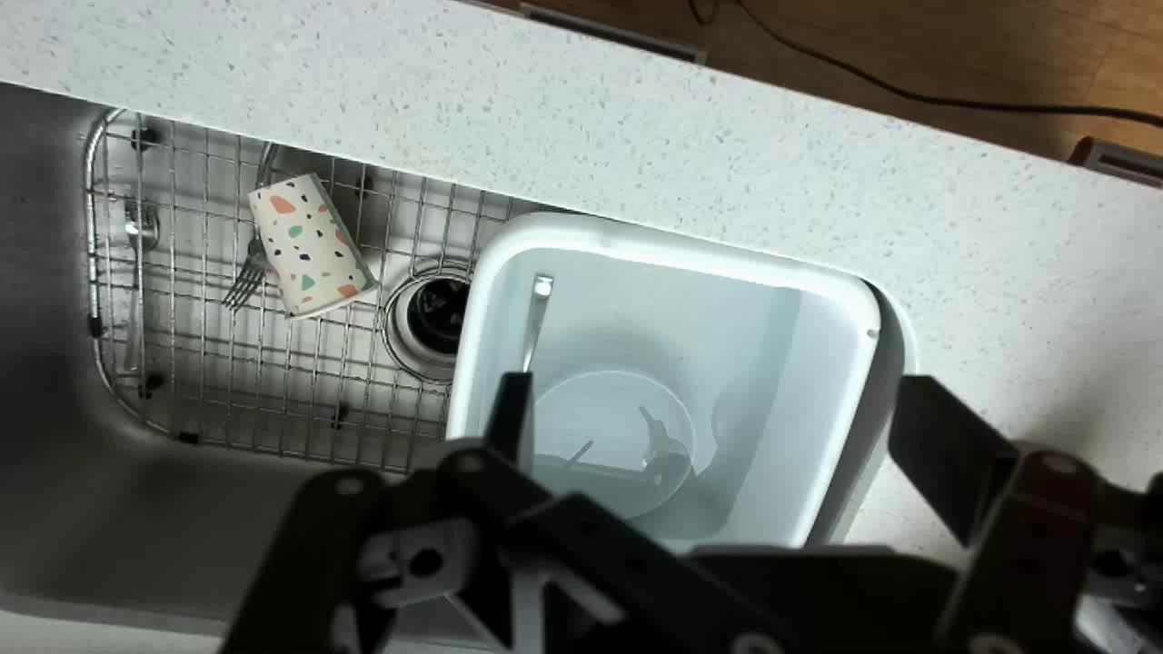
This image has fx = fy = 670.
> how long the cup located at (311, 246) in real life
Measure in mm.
113 mm
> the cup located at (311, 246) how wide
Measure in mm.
71 mm
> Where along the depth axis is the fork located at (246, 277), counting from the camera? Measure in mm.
649 mm
